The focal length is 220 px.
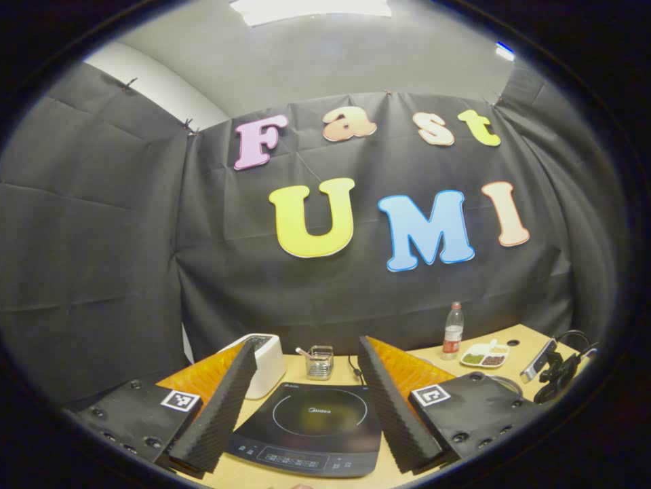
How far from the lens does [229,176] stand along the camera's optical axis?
982mm

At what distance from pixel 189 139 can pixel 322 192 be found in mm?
1096

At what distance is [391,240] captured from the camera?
825mm

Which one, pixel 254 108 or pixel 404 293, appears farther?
pixel 254 108

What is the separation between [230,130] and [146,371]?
1.533 meters

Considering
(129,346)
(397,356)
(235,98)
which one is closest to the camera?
(397,356)

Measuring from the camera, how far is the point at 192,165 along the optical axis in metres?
1.039

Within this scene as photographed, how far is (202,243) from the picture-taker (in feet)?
3.015

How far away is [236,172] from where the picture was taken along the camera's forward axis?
3.219 ft

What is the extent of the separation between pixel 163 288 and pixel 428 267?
1142mm

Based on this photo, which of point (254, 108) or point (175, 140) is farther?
point (254, 108)

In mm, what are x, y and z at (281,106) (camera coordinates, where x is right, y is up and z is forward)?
(-242, 979, 1073)

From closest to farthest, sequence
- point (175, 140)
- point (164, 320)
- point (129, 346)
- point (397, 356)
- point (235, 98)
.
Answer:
1. point (397, 356)
2. point (129, 346)
3. point (164, 320)
4. point (175, 140)
5. point (235, 98)

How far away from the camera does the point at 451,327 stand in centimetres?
58.6

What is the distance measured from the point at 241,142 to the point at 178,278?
90.6cm

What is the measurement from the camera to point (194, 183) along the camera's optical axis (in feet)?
3.285

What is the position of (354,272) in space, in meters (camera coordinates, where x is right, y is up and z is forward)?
(0.115, -0.122, 0.824)

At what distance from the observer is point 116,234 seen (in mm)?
585

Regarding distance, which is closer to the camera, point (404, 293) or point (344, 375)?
point (344, 375)

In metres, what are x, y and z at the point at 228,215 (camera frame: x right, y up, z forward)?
(-0.453, 0.157, 0.936)

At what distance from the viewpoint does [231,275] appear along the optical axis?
0.873 metres

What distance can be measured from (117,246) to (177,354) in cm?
61.7

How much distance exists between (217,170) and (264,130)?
0.377 metres
